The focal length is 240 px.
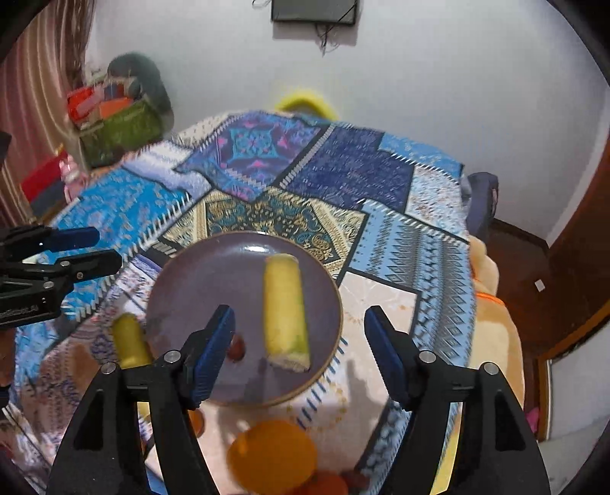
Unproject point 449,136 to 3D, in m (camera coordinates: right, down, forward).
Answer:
(0.808, -0.619, 0.963)

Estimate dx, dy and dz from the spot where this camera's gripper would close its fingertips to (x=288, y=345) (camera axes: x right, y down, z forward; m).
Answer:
(-0.009, 0.037, 0.047)

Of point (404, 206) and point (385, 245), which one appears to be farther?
point (404, 206)

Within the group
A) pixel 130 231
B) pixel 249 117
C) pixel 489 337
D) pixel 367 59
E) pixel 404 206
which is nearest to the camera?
pixel 489 337

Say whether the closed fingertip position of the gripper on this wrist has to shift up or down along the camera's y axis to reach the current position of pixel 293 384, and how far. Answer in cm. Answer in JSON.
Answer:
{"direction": "down", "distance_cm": 7.2}

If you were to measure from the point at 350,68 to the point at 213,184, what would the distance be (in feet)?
3.30

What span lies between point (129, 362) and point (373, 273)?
0.28 m

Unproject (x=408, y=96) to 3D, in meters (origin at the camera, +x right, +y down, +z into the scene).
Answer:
(0.545, -0.774, 0.885)

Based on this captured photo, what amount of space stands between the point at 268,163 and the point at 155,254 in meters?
0.26

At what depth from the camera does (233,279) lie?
247 mm

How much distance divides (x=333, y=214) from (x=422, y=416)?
0.31 meters

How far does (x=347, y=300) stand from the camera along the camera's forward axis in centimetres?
24.6

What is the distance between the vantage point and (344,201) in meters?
0.35

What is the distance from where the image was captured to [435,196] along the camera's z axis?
35.4 centimetres

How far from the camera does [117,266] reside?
13.3 cm

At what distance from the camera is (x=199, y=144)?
41.6cm

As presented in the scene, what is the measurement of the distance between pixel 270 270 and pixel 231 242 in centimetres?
7.2

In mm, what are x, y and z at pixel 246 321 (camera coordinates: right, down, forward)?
(-51, 67, 220)

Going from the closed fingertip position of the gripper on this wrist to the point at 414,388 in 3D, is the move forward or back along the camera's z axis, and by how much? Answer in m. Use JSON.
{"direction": "back", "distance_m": 0.067}

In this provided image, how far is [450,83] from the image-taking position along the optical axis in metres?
0.75

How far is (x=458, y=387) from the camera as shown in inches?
2.25

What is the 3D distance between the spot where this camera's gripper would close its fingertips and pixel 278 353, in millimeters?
64

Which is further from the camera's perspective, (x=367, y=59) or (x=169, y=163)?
(x=367, y=59)

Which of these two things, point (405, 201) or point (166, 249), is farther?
point (405, 201)

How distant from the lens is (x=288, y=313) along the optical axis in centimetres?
19.7

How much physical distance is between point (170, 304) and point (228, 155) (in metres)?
0.29

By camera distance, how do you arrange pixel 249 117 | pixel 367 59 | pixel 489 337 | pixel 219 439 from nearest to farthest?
pixel 219 439 → pixel 489 337 → pixel 249 117 → pixel 367 59
